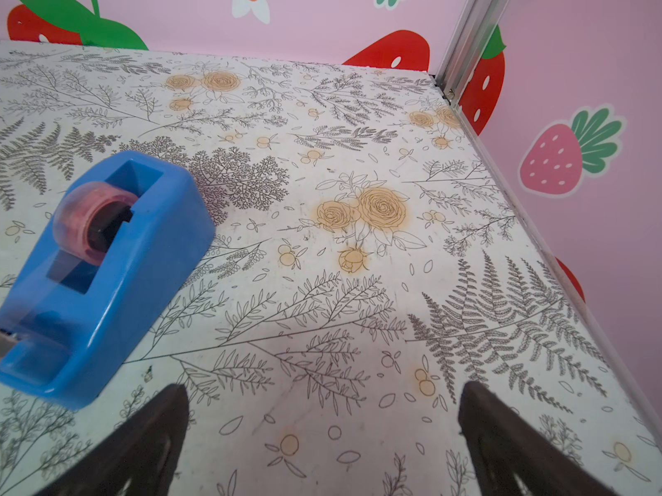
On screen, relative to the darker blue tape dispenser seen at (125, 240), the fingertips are lower.
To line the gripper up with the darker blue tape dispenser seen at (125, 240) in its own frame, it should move 0.094 meters left and 0.030 meters up.
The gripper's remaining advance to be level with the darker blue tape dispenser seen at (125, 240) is 0.056 meters.
